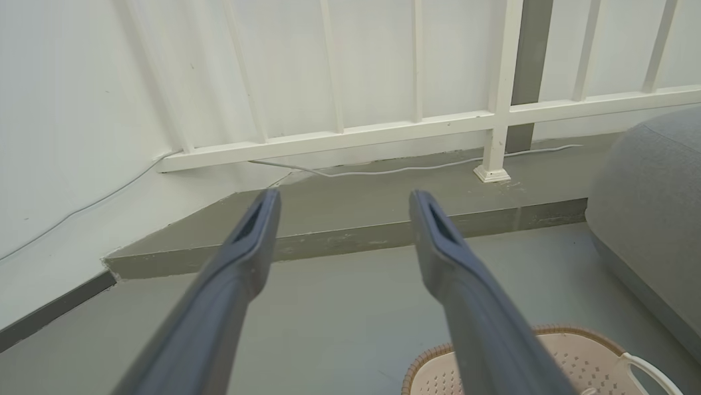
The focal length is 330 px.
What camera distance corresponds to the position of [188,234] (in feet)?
2.671

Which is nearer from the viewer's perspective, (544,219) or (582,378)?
(582,378)

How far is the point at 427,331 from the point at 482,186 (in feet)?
1.381

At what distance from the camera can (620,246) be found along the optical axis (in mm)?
577

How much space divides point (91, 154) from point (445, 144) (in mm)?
970

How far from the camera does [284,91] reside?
0.963 metres

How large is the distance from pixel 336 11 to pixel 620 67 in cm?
90.9

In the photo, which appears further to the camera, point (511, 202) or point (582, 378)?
point (511, 202)

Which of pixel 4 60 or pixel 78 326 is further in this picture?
pixel 78 326

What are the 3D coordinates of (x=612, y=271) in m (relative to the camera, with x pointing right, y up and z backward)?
(0.499, -0.141, -0.636)

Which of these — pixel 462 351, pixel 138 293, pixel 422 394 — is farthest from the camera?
pixel 138 293

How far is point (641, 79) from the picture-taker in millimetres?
1041

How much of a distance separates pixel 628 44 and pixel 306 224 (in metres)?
1.113

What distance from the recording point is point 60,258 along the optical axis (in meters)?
0.689

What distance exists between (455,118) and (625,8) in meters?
0.664

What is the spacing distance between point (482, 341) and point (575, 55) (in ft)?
3.902

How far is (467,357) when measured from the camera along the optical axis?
74 mm

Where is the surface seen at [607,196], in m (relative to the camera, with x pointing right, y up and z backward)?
(0.460, 0.003, -0.594)

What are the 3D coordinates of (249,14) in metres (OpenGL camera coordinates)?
(-0.273, 0.497, -0.839)

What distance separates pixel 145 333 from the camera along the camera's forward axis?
2.184 feet

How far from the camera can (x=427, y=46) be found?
932 mm

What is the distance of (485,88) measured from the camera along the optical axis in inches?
39.96

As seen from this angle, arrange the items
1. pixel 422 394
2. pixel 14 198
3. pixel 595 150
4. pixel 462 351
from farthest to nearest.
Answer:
pixel 595 150 > pixel 14 198 > pixel 422 394 > pixel 462 351
